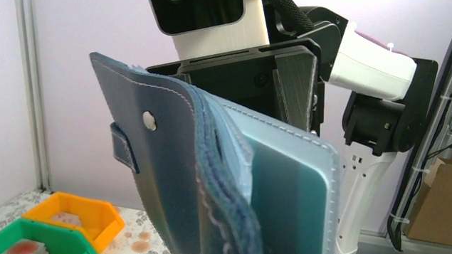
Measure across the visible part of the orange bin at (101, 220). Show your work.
Physical size ≈ 18.5 cm
Opposite edges: (45, 200), (116, 234)
Apparent size = sqrt((116 - 45)^2 + (234 - 200)^2) = 79 px
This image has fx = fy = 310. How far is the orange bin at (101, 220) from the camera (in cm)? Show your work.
Depth = focal length * physical size / apparent size = 310 * 18.5 / 79 = 72.6 cm
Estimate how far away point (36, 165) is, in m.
0.906
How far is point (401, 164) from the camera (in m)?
0.781
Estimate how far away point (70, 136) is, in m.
0.879
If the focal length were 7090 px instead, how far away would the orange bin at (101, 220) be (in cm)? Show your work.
Depth = focal length * physical size / apparent size = 7090 * 18.5 / 79 = 1660.3 cm
